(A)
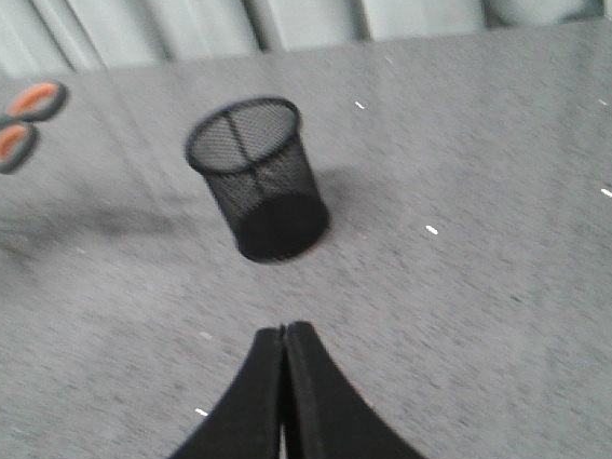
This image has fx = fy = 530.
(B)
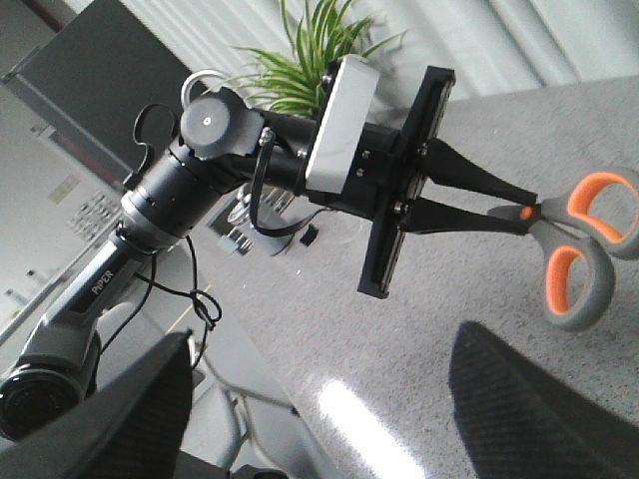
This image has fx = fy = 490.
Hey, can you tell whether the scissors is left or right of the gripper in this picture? Right.
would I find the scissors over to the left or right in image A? Left.
